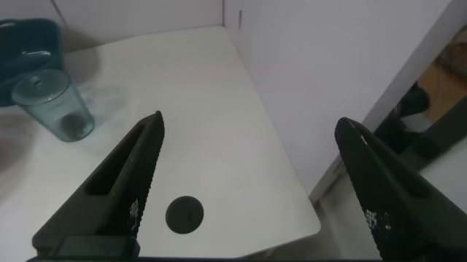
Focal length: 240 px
The cup: how wide (inches)? -> 3.0 inches or so.
